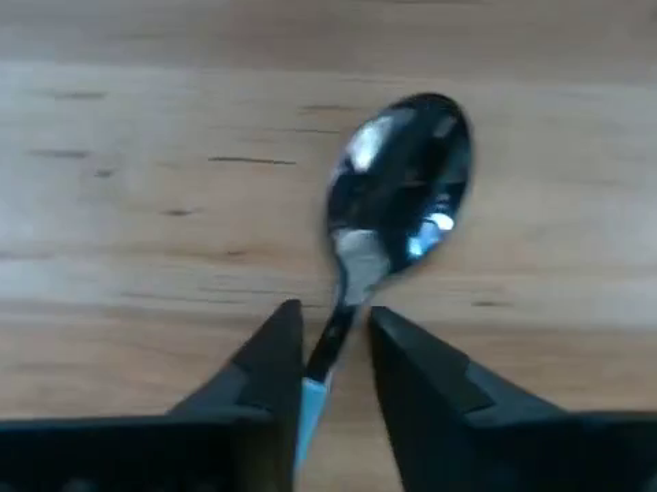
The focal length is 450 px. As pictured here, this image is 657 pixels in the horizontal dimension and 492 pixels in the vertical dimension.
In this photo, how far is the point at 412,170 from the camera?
0.296ft

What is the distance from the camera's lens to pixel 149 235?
3.81 inches

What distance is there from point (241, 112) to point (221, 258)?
31mm

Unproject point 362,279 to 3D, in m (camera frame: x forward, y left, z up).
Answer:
(0.094, -0.007, -0.007)

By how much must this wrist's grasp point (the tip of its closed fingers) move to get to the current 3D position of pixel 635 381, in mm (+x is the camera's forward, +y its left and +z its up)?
(1, -70, -14)

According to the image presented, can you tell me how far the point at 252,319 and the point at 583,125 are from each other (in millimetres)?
84

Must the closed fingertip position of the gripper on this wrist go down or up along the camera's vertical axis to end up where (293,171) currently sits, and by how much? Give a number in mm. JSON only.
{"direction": "up", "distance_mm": 34}

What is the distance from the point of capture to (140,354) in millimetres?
102

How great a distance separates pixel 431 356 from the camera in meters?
0.078

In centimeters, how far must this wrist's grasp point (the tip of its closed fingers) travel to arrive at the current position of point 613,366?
6.5

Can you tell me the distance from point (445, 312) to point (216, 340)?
0.171 feet

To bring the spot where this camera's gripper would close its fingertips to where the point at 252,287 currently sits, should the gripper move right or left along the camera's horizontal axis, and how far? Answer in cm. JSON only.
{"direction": "left", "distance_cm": 2.1}

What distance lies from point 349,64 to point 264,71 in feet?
0.057

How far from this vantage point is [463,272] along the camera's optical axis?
9.9 cm

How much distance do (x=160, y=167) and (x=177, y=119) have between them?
0.011 m

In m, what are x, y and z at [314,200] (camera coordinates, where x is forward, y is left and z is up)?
(0.094, 0.003, 0.010)

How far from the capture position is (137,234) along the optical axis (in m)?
0.097

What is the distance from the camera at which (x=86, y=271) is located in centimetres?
9.8

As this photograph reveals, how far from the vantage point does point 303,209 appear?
3.71 inches

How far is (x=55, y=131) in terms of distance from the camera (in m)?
0.092

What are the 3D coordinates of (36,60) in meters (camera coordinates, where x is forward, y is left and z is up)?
(0.089, 0.061, 0.039)

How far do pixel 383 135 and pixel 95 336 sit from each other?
7.9 centimetres
